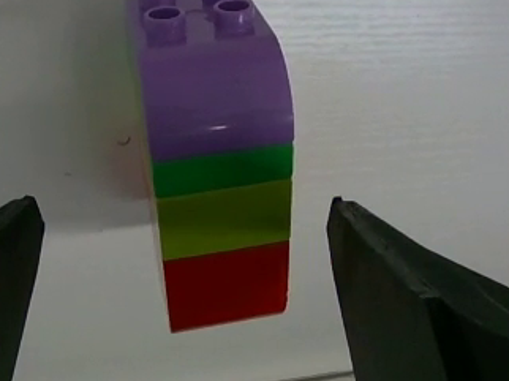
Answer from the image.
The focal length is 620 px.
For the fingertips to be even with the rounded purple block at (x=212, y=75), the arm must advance 0.3 inches.
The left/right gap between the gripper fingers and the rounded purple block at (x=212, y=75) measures 0.3 inches right.
